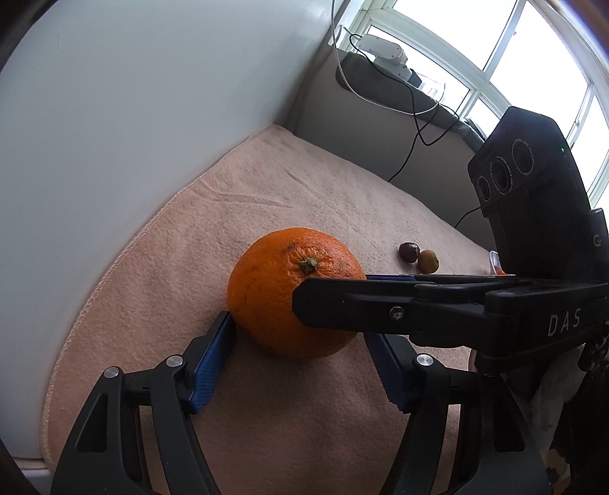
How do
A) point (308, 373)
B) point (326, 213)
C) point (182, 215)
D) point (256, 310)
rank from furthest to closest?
point (326, 213) > point (182, 215) > point (308, 373) > point (256, 310)

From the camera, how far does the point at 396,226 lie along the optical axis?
0.906 feet

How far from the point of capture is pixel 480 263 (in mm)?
344

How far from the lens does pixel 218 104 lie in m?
0.149

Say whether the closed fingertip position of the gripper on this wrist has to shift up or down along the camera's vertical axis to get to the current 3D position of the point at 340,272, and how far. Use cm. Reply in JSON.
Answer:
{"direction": "up", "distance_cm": 2.6}

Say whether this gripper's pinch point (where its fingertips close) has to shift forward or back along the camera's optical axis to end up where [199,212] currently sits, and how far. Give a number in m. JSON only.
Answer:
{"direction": "forward", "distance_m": 0.030}

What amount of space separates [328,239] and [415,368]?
2.89 inches

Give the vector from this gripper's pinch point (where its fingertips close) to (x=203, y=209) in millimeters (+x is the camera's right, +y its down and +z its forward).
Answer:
(-72, -67, 34)

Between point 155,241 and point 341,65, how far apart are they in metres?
0.468

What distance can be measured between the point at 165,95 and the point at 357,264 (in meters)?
0.136

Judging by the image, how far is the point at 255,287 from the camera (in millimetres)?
97

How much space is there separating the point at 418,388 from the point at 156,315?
123 mm

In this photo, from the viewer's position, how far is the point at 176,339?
101mm

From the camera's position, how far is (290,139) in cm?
32.8

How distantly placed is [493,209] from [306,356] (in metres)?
0.143

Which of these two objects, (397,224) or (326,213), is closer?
(326,213)

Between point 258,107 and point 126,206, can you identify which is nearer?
point 126,206

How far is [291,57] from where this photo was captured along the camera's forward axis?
237 millimetres

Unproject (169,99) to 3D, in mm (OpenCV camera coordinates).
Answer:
(-70, -82, 90)

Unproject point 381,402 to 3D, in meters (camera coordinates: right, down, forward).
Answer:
(0.051, 0.093, 0.118)

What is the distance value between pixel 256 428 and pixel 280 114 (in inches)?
17.24

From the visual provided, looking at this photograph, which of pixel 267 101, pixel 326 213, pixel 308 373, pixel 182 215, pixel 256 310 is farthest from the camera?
pixel 267 101

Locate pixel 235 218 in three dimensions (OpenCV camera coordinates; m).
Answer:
(-0.049, -0.026, 0.172)

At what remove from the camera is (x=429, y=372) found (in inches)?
2.45

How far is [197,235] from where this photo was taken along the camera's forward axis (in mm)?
148

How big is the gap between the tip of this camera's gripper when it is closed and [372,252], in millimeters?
117
